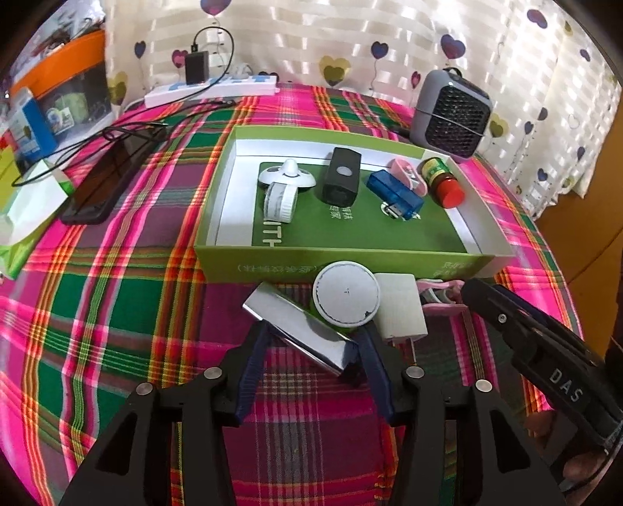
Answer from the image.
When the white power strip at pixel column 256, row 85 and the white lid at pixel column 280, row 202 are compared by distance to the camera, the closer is the white lid.
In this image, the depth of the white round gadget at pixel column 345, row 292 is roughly 11.5cm.
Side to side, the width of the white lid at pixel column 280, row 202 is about 2.1cm.
